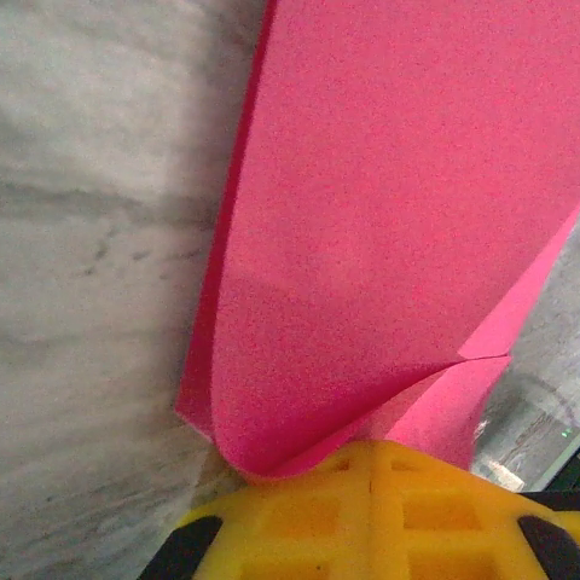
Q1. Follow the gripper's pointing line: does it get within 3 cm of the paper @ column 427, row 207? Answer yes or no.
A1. No.

